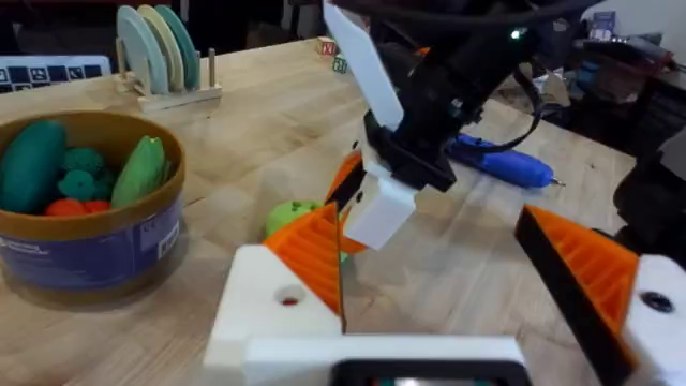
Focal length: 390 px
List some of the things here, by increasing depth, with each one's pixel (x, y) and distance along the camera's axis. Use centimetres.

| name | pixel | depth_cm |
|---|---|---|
| brown bowl | [114, 248] | 26.0 |
| red toy tomato | [68, 207] | 28.0 |
| red toy tomato | [91, 206] | 29.7 |
| blue screwdriver | [519, 168] | 57.7 |
| wooden letter block | [340, 64] | 82.8 |
| wooden letter block | [325, 45] | 90.8 |

